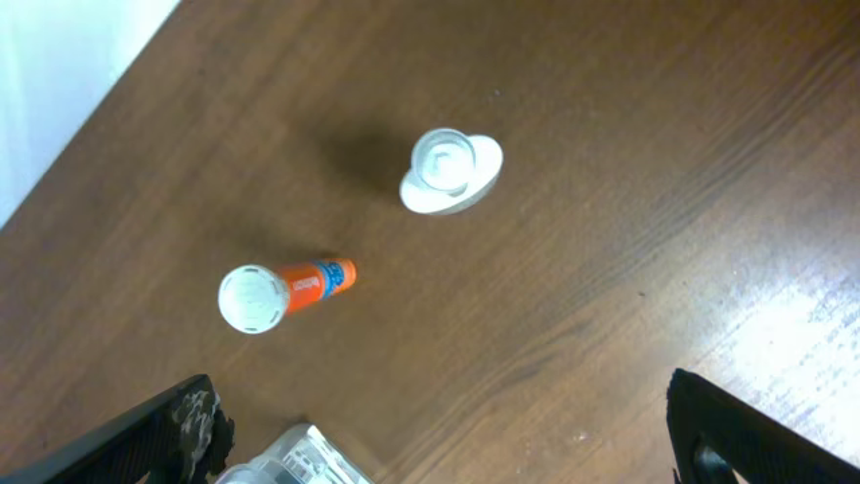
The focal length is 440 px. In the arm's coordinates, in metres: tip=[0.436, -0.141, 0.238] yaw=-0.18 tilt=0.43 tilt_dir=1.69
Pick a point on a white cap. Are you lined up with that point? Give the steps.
White cap: at (251, 293)
Spot straight below the gripper: (470, 281)
Gap right in the picture ≈ -0.104 m
Gap up in the picture ≈ 0.006 m (measured parallel to the ground, though from here the point appears below the landing spot)
Picture right, in the arm's axes = (cos(yaw), sin(yaw)) = (cos(-0.18), sin(-0.18)) = (0.984, -0.179)
Picture up, in the arm's axes = (-sin(yaw), cos(yaw)) = (0.179, 0.984)
Move = gap right × picture right + gap up × picture up = -0.104 × (0.984, -0.179) + 0.006 × (0.179, 0.984) = (-0.101, 0.025) m
Target = tip + move = (0.436, -0.141) + (-0.101, 0.025) = (0.335, -0.116) m
Length of the move = √((-0.101)² + 0.025²) = 0.104 m
Lined up (within 0.02 m)? 0.104 ≥ 0.02, so no
